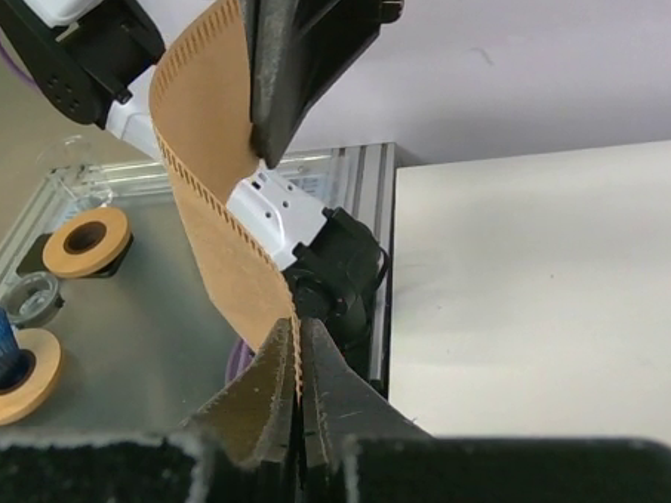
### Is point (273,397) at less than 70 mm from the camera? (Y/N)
N

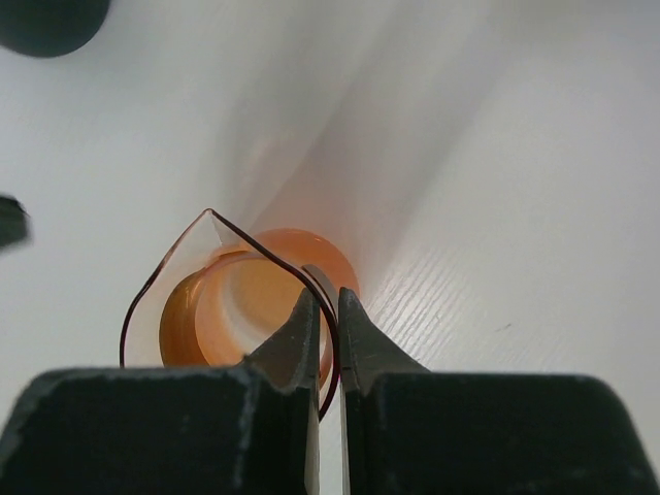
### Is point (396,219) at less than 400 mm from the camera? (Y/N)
Y

